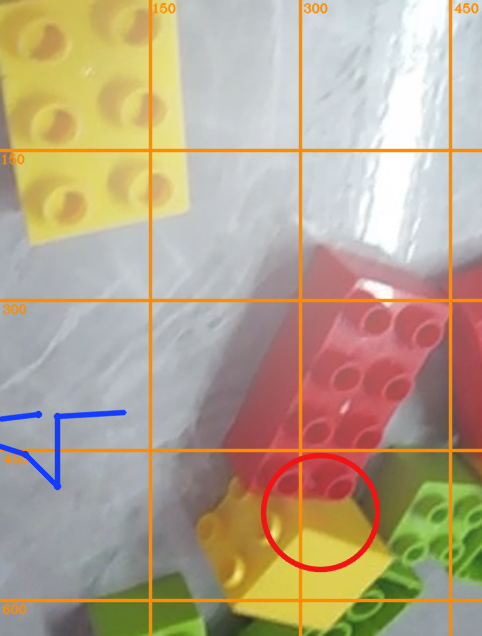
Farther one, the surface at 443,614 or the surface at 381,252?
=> surface at 443,614
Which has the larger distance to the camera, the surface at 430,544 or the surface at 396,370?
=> surface at 430,544
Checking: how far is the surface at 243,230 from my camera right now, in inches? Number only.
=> 7.3
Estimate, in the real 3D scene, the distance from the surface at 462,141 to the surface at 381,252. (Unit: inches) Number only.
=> 1.4
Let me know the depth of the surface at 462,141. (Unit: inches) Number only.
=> 7.6
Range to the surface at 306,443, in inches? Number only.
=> 7.6
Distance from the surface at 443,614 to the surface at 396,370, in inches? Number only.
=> 6.3
